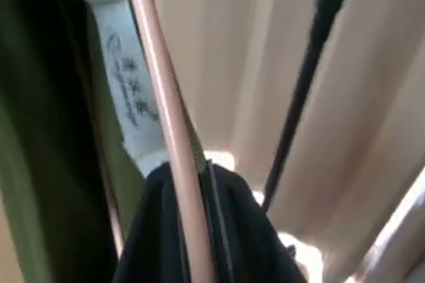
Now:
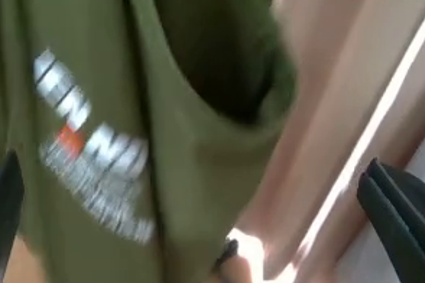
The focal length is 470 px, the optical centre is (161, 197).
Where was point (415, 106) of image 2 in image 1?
out of view
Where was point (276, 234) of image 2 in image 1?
[338, 244]
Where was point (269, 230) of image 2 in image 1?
[330, 238]
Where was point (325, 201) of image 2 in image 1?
[397, 210]
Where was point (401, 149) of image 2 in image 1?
out of view
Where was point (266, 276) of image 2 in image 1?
out of view
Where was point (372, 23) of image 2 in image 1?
out of view
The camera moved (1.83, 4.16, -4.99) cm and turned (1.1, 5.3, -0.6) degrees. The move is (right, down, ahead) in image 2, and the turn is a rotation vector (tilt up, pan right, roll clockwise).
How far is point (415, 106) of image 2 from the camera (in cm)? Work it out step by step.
Same point in image 1: out of view, so can't triangulate
Depth by eye ~ 64.5 cm
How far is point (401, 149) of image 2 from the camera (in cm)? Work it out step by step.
Same point in image 1: out of view, so can't triangulate
Depth by eye ~ 73.2 cm
